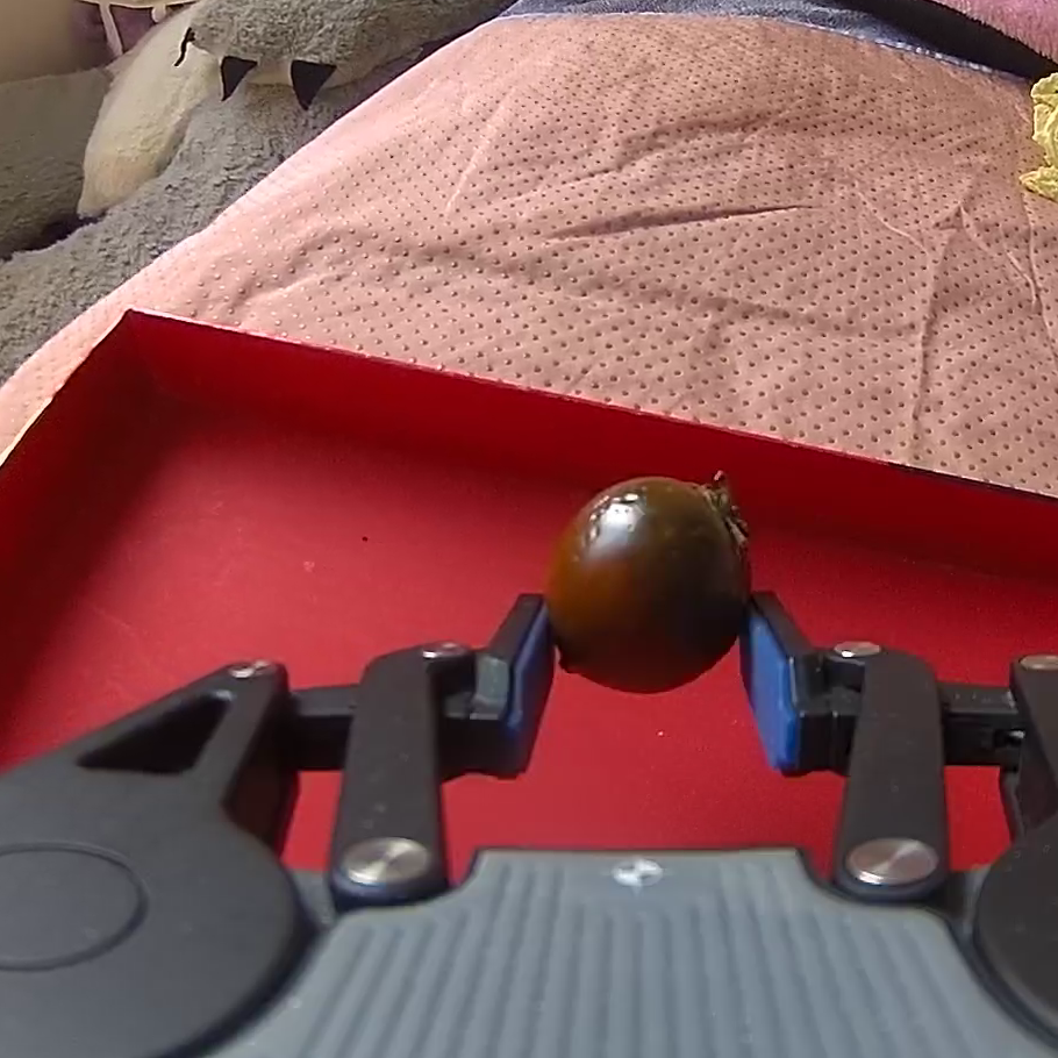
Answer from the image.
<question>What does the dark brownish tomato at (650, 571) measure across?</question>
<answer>Approximately 1.3 inches</answer>
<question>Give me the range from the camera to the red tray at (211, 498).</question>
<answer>Approximately 9.0 inches</answer>
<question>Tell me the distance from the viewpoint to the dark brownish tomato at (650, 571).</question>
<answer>Approximately 5.2 inches</answer>
